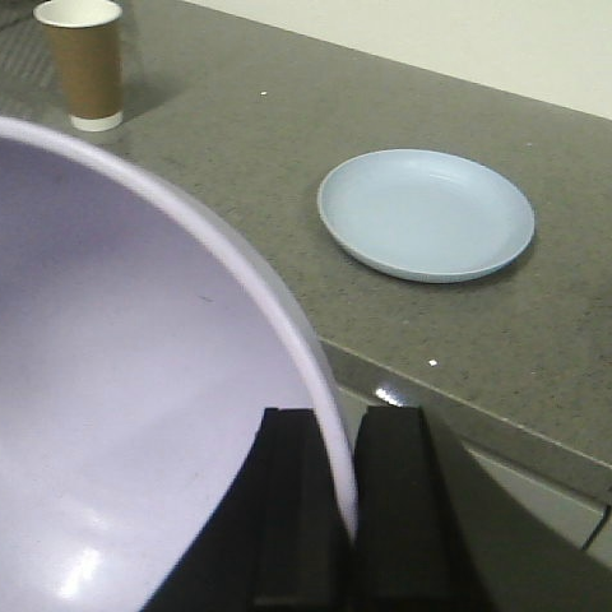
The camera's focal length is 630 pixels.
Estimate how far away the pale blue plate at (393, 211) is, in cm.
65.9
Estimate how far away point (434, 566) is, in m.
0.079
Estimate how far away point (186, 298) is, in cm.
15.0
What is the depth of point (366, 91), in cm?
94.0
